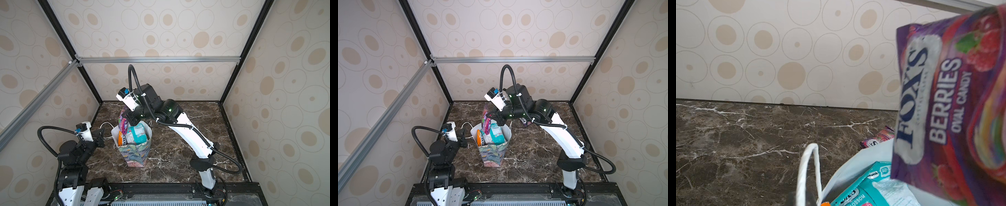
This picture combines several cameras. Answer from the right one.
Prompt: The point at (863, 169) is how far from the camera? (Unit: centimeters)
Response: 25.5 cm.

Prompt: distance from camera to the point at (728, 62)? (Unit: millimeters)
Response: 534 mm.

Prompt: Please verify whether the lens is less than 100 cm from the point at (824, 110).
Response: Yes.

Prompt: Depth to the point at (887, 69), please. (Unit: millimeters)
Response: 801 mm.

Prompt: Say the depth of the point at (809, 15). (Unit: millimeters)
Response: 563 mm.

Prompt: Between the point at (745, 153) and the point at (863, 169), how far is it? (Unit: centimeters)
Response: 33.8 cm.

